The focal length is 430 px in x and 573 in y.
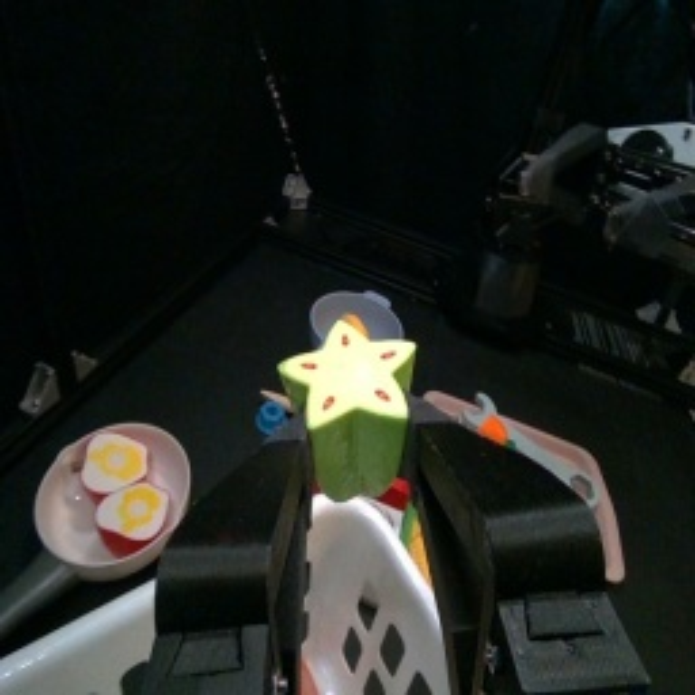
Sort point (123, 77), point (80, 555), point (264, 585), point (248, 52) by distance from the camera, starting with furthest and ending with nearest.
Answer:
point (248, 52)
point (123, 77)
point (80, 555)
point (264, 585)

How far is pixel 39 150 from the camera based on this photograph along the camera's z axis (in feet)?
1.453

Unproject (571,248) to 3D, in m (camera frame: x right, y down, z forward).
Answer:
(0.468, -0.162, 0.890)

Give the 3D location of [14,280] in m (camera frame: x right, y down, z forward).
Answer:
(-0.358, -0.056, 0.451)

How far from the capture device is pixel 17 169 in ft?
1.380

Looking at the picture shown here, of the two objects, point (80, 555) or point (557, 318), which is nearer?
point (80, 555)

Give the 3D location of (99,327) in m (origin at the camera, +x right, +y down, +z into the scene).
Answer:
(-0.334, -0.024, 0.565)

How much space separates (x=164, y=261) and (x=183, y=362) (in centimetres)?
14.4

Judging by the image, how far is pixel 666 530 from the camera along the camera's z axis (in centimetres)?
53.8

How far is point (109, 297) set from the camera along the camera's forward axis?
572mm

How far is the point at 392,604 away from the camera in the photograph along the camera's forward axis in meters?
0.281

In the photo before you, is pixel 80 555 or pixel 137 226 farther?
pixel 137 226

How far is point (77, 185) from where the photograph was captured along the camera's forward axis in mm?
491

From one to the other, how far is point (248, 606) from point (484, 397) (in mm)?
596

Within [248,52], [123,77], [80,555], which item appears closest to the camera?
[80,555]

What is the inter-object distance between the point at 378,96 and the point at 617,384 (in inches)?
24.58

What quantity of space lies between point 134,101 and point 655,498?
0.793 meters

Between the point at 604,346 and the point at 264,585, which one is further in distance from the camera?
the point at 604,346

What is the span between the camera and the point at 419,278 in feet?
2.840

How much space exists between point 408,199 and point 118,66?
0.616 m

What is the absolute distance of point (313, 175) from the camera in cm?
100.7

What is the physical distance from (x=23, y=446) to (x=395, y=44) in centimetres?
79.9

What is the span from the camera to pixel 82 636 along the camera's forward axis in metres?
0.215
